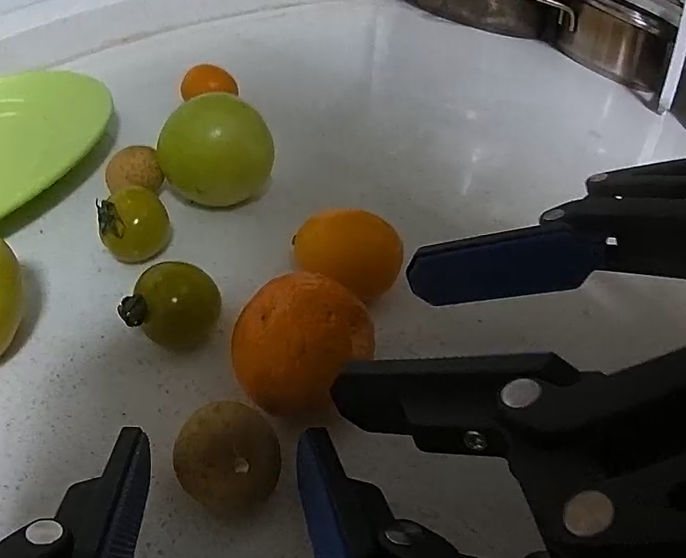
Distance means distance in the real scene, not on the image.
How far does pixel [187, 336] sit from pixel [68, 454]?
2.0 inches
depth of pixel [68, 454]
4.7 inches
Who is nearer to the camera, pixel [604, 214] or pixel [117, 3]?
Pixel [604, 214]
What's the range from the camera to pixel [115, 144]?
9.8 inches
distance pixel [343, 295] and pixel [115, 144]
7.4 inches
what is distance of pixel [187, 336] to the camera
5.7 inches
